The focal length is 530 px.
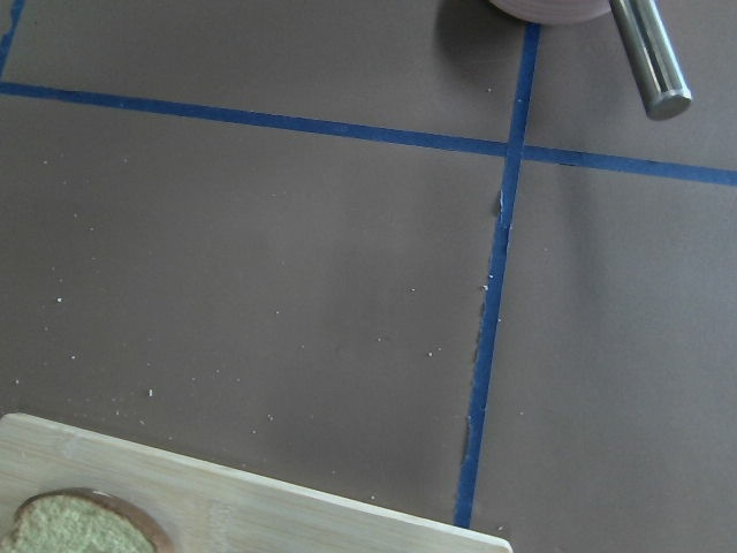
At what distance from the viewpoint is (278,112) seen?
1.277ft

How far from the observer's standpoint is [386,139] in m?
0.38

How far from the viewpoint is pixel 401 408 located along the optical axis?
0.34m

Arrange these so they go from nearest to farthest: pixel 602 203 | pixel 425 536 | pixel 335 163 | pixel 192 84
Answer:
pixel 425 536 → pixel 602 203 → pixel 335 163 → pixel 192 84

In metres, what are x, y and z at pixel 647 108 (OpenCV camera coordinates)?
(0.141, -0.084, 0.270)

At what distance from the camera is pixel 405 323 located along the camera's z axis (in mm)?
351

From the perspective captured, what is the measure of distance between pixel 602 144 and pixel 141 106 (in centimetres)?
33.6

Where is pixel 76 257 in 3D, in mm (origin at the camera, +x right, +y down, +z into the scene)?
(-214, -13, 389)

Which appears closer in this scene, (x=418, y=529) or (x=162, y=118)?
(x=418, y=529)

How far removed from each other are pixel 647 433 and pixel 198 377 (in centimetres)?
28.8

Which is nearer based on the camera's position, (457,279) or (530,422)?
(530,422)

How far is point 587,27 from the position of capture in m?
0.37

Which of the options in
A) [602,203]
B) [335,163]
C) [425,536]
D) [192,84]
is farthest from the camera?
[192,84]

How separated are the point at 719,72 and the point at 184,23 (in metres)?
0.39

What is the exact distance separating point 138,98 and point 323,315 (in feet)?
0.73

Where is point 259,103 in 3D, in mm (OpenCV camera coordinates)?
(-81, -126, 392)

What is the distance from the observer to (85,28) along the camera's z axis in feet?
1.39

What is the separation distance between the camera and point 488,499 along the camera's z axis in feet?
1.07

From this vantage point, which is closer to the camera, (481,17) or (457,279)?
(457,279)

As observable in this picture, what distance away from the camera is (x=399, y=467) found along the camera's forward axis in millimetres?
335

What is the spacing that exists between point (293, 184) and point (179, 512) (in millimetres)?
226

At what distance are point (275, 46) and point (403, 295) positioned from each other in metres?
0.21

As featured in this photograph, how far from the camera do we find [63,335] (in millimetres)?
378
